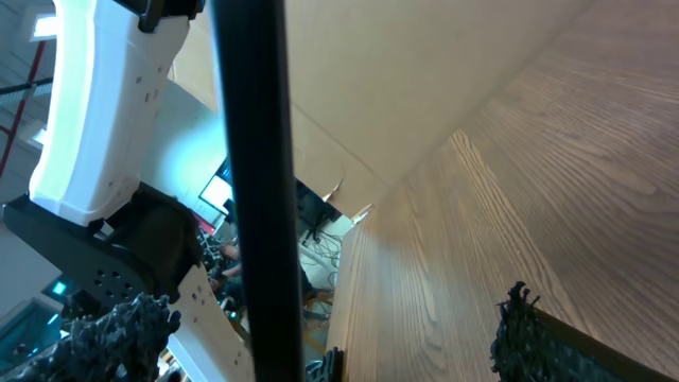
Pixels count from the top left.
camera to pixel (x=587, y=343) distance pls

About 6.8 centimetres.

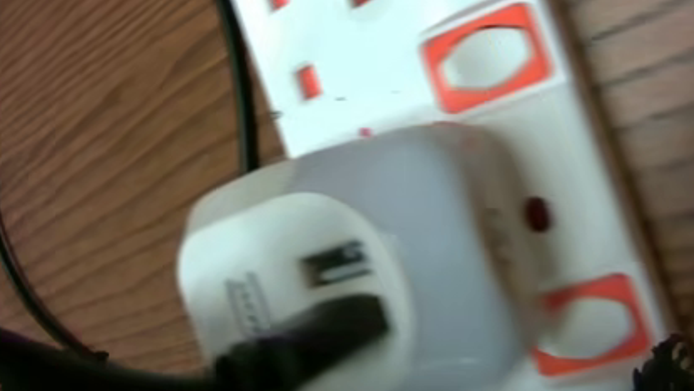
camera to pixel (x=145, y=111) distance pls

About 19.8 centimetres.

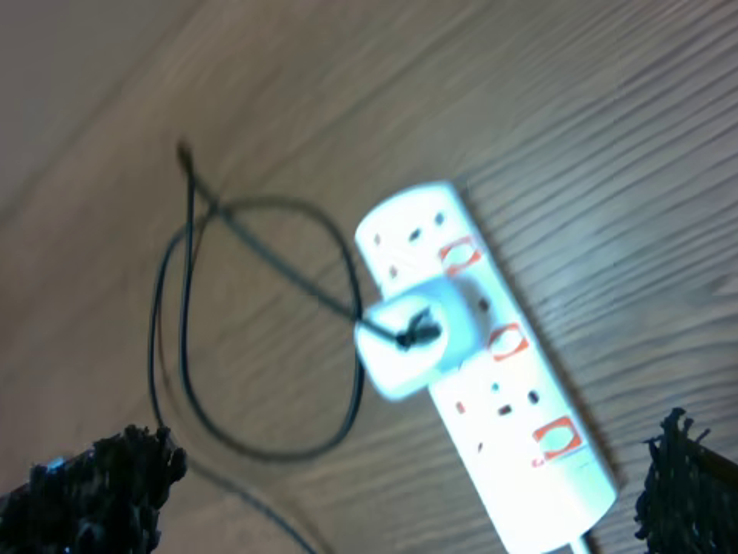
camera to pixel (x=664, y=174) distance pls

About 24.3 centimetres.

